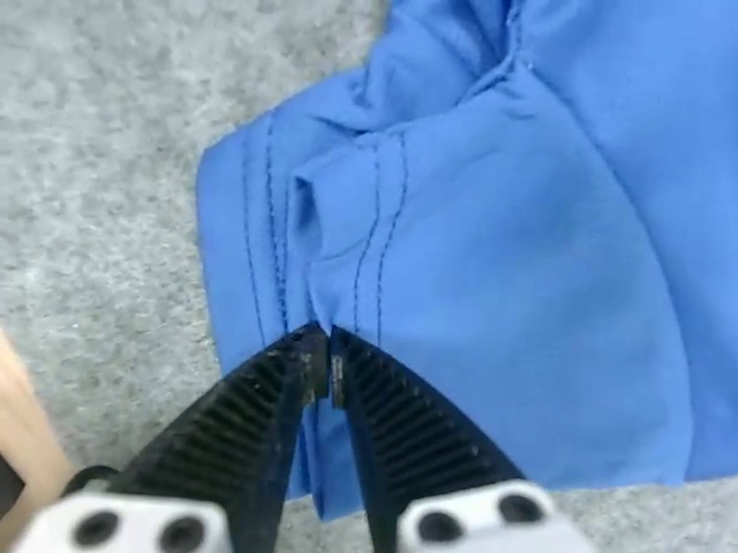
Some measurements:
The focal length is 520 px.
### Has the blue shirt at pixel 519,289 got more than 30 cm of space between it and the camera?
No

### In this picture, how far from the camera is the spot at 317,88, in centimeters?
It's about 11 cm away.

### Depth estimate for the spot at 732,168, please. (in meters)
0.12 m, roughly.

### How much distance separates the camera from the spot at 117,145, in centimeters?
The spot at 117,145 sits about 11 cm away.

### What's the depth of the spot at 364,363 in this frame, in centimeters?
About 11 cm from the camera.

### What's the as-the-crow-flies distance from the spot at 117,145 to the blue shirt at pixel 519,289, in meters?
It's about 0.10 m.

